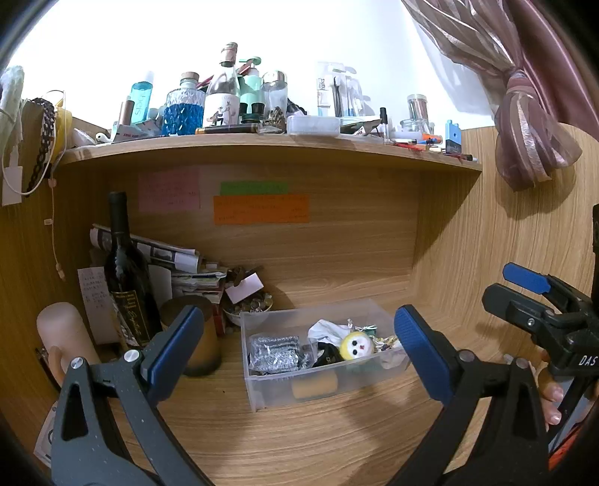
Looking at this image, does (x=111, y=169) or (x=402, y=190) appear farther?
(x=402, y=190)

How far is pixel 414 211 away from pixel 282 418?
570mm

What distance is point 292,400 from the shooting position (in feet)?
0.852

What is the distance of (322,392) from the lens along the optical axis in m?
0.268

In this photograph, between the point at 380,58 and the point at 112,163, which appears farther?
the point at 380,58

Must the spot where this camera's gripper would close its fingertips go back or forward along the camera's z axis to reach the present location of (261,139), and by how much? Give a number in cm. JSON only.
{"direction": "forward", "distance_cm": 11.6}

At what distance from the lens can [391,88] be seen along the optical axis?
0.492m

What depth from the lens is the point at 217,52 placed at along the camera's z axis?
1.230ft

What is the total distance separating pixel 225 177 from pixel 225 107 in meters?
0.203

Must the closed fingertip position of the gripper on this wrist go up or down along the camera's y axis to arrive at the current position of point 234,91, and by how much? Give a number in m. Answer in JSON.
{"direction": "up", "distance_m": 0.244}

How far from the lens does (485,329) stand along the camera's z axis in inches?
13.53

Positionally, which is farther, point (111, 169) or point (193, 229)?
point (193, 229)

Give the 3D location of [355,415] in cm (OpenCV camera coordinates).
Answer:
(7.6, 23.5, 23.9)

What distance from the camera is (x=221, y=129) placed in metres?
0.236

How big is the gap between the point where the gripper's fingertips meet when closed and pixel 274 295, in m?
0.411

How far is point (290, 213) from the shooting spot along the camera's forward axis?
0.495 meters

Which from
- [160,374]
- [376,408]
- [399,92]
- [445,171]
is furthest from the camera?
[399,92]

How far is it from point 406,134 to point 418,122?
125mm

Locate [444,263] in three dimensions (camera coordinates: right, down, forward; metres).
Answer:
(0.354, 0.051, 0.478)

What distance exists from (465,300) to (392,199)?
309mm

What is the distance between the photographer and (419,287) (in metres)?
0.572

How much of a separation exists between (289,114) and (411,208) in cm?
40.0

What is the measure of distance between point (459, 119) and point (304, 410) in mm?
685

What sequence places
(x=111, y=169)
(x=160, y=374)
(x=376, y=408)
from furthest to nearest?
(x=111, y=169) → (x=376, y=408) → (x=160, y=374)

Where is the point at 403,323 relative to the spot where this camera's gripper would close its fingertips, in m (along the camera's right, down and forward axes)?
(0.050, 0.004, -0.034)

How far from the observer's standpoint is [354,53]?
1.464ft

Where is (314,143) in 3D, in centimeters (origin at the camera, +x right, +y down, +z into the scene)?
(1.8, -12.0, 26.2)
